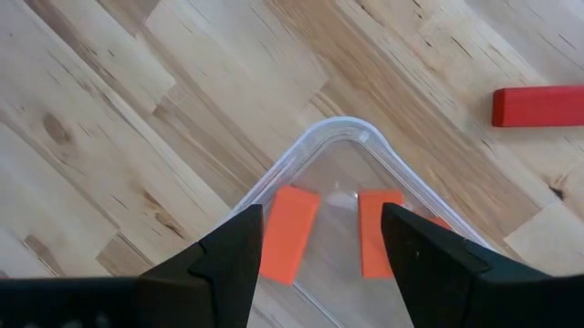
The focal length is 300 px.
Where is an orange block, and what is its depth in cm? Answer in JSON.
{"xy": [295, 205], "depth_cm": 20.3}
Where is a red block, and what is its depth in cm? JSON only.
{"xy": [538, 106], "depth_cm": 18.3}
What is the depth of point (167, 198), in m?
0.249
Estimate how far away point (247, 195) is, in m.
0.238
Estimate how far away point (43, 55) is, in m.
0.247
